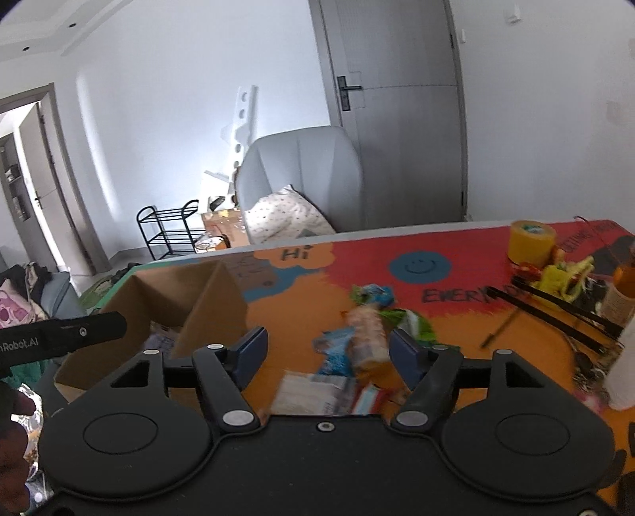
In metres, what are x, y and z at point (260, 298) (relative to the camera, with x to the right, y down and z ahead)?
(-0.101, 0.055, 0.443)

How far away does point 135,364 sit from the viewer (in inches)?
2.88

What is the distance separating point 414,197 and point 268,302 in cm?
178.0

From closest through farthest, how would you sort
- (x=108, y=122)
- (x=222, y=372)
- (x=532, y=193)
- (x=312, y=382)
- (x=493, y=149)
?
(x=222, y=372), (x=312, y=382), (x=532, y=193), (x=493, y=149), (x=108, y=122)

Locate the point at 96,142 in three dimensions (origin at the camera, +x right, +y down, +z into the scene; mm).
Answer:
(-2121, -1103, 1944)

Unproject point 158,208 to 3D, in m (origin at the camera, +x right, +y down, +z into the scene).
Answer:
(-1.451, -0.468, 2.233)

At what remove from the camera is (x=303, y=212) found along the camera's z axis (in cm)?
104.9

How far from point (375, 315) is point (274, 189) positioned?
2.916ft

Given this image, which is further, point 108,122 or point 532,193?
point 108,122

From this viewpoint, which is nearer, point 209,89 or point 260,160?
point 260,160

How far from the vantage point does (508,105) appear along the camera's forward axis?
1.002 meters

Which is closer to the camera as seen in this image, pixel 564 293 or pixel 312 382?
pixel 312 382

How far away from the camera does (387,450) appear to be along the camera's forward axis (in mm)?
47

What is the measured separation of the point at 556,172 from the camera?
0.762m

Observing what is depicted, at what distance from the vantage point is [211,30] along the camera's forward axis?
1.459m

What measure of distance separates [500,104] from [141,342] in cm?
156.4

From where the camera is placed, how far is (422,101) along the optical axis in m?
1.630

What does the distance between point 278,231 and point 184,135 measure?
4.883 feet

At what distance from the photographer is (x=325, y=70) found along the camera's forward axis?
1.593m

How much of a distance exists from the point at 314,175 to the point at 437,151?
1.134 metres

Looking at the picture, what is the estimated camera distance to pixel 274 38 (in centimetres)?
149.6

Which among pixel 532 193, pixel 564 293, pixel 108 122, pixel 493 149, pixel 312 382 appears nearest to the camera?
pixel 312 382

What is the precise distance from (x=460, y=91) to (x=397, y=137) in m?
0.549
